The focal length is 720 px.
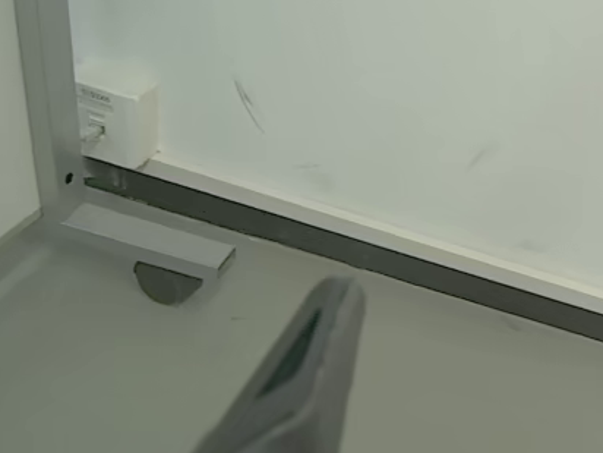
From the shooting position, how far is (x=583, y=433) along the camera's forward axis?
69.6 centimetres

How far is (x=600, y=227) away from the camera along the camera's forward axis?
736 millimetres

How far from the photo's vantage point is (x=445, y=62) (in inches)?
28.13

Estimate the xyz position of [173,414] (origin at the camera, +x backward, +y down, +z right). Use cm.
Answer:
(-70.0, 17.2, -11.2)

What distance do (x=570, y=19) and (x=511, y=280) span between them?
1.003ft

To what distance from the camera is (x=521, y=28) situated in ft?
2.184

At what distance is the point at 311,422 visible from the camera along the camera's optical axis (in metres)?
0.086

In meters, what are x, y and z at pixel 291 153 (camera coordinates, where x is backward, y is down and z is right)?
(-0.844, -0.083, -0.007)

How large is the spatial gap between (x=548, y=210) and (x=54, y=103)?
49.6cm

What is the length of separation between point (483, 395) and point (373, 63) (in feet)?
1.204

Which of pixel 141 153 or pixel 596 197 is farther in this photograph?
pixel 141 153

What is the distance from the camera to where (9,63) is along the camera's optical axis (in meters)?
0.683

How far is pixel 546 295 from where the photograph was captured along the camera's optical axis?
0.792 meters

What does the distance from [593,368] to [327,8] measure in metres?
0.492

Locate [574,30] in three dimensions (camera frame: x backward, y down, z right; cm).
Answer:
(-64.4, -18.9, 25.7)

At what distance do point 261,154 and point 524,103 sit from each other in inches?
12.34

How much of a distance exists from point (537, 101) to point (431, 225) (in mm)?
198

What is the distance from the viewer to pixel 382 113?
0.773 m

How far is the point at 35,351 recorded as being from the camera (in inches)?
29.62
